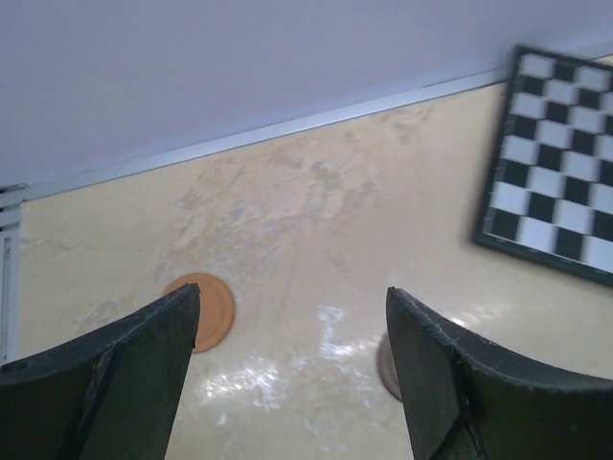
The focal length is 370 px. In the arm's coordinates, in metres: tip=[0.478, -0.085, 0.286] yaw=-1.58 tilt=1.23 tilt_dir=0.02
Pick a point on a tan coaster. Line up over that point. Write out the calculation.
Tan coaster: pixel (215, 321)
Spot straight below the gripper: (323, 351)
Gap right in the image ≈ -0.117 m
Gap up in the image ≈ 0.031 m
Image right, in the arm's axes = (cos(yaw), sin(yaw)) = (cos(-1.58), sin(-1.58)) = (-0.009, -1.000)
Image up, in the arm's axes = (-sin(yaw), cos(yaw)) = (1.000, -0.009)
Move = gap right × image right + gap up × image up = -0.117 × (-0.009, -1.000) + 0.031 × (1.000, -0.009) = (0.032, 0.117) m
Target = tip + move = (0.478, -0.085) + (0.032, 0.117) = (0.510, 0.032) m
Distance to move = √(0.032² + 0.117²) = 0.121 m
Lined up already (within 0.02 m)? 0.121 ≥ 0.02, so no
